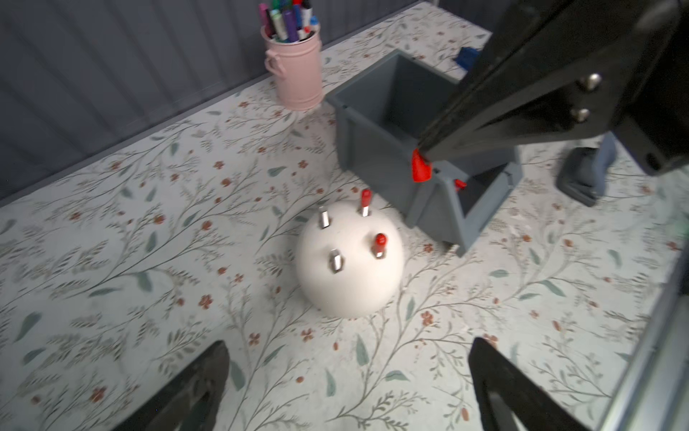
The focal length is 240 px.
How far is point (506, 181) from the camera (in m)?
0.332
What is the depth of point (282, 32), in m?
0.388
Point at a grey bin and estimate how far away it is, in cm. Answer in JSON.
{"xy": [386, 103], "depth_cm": 42.3}
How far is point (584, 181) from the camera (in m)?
0.372
